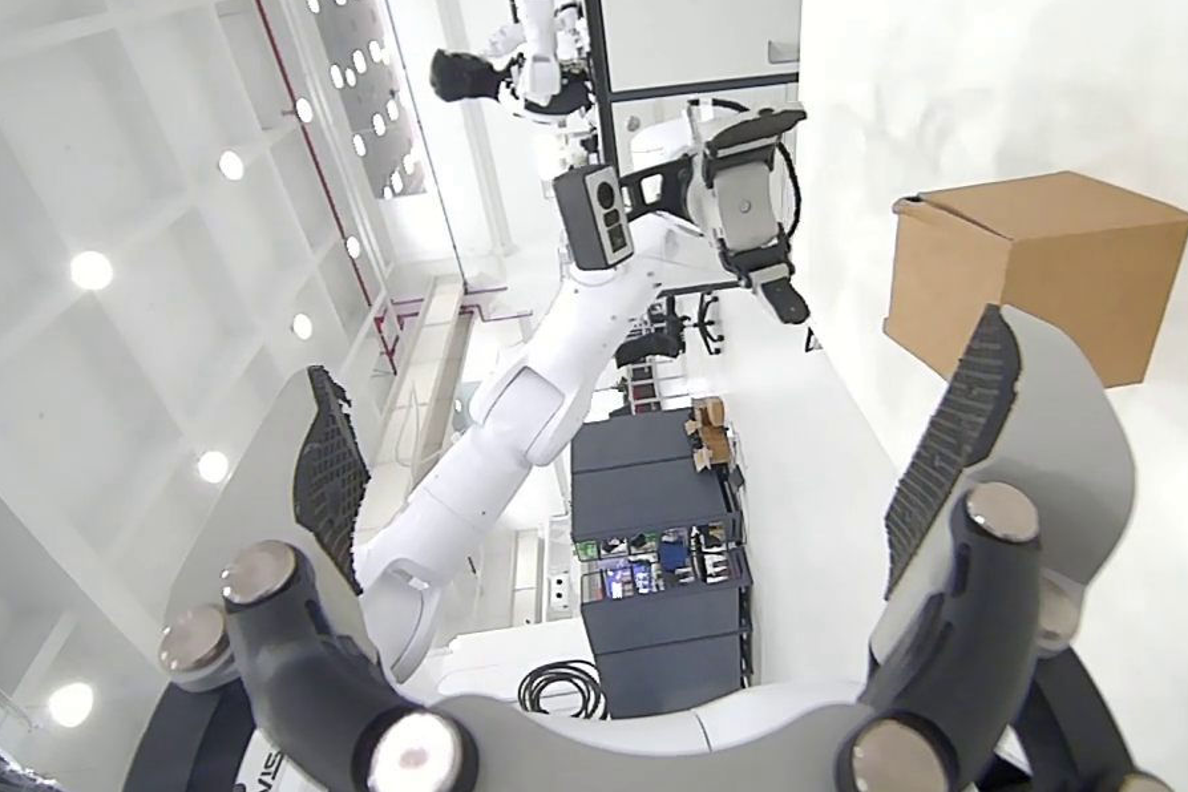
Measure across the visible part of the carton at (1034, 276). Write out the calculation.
True span ~ 11.7 cm
Edges: (893, 267), (1173, 285)
Span in pixels = sqrt((1173 - 893)**2 + (285 - 267)**2) = 281 px
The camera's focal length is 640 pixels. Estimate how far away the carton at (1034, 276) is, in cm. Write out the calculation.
Depth = focal length * true span / span in pixels = 640 * 11.7 / 281 = 26.6 cm
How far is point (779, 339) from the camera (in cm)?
319.9
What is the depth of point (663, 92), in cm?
89.3
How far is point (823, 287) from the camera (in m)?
0.701
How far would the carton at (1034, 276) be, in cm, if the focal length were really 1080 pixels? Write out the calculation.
Depth = focal length * true span / span in pixels = 1080 * 11.7 / 281 = 45.0 cm
